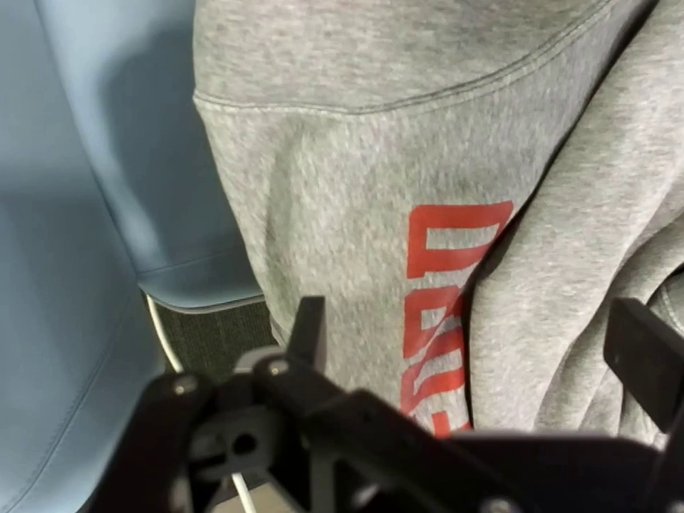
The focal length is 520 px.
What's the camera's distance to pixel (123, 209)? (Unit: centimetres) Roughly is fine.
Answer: 55 centimetres.
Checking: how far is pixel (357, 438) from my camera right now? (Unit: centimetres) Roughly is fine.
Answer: 9 centimetres.
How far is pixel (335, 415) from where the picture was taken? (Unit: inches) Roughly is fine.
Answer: 4 inches.
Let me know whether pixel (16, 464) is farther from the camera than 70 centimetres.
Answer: Nope.
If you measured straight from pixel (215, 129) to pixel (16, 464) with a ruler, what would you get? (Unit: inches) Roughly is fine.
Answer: 9 inches.
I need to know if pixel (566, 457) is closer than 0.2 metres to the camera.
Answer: Yep.
